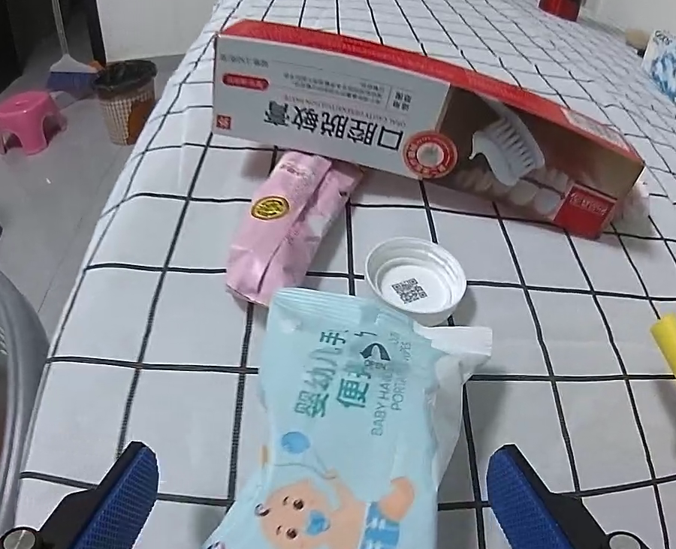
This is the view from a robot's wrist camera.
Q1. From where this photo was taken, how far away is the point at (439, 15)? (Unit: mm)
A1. Approximately 496 millimetres.

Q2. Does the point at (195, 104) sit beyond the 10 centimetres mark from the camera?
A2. Yes

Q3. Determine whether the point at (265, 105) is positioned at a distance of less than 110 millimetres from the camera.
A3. No

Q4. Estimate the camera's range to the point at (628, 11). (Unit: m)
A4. The depth is 0.852 metres.

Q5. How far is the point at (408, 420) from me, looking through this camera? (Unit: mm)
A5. The point at (408, 420) sits about 108 millimetres away.

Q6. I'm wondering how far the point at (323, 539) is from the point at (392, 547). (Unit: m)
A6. Just about 0.016 metres.

